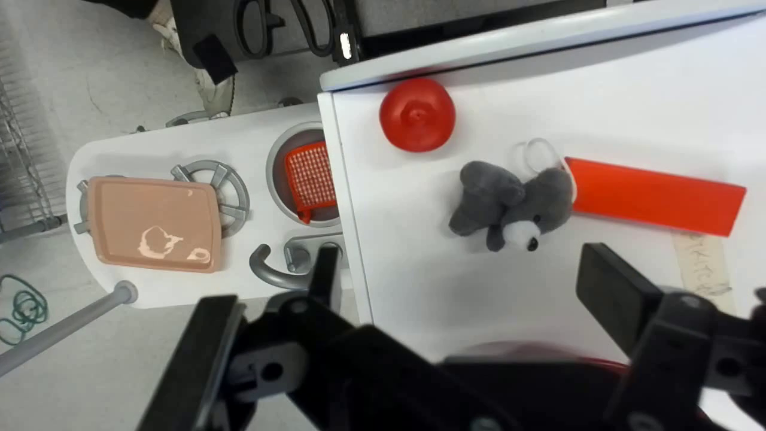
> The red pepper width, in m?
0.039 m.
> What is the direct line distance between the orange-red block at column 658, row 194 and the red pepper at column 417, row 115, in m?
0.141 m.
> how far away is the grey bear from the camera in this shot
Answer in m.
0.228 m.
